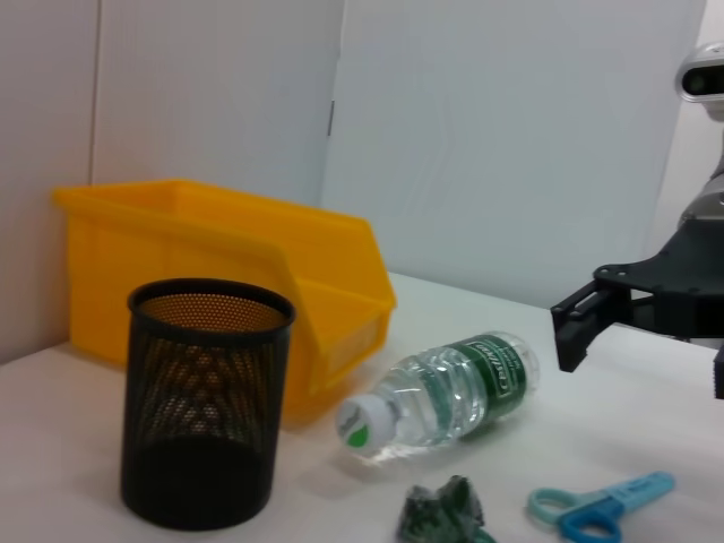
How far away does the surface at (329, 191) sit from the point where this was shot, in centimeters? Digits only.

89.6

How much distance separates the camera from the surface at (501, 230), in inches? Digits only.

32.8

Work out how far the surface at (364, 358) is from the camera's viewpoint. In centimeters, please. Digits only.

50.4

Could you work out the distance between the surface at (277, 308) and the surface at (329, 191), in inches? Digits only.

21.3

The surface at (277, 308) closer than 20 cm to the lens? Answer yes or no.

No

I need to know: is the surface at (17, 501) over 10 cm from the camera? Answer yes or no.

Yes

